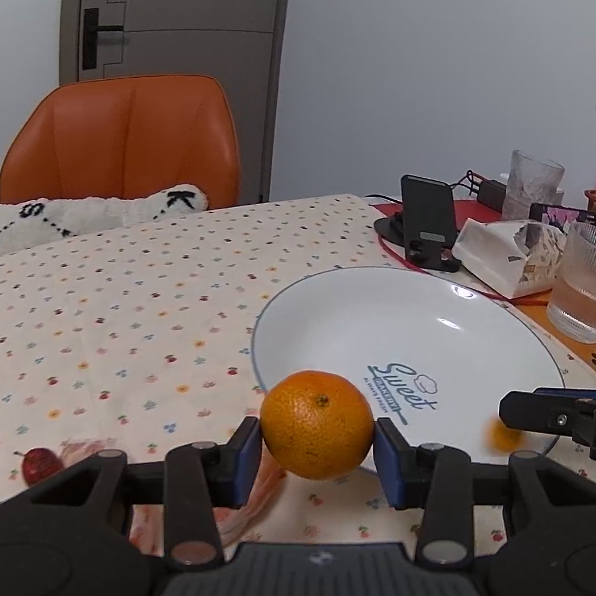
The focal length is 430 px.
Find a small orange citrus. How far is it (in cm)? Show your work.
Position in the image: (316, 417)
Endpoints: (300, 371), (334, 476)
Size in pixels = √((334 - 300)² + (476 - 371)²) = 110 px
True size ≈ 3.8 cm
Depth = focal length · true size / size in pixels = 430 · 3.8 / 110 = 14.9 cm
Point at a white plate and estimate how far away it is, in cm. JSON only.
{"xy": [434, 352], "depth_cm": 31.1}
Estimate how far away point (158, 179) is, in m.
0.696
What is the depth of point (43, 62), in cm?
104.3
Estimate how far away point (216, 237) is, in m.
0.442
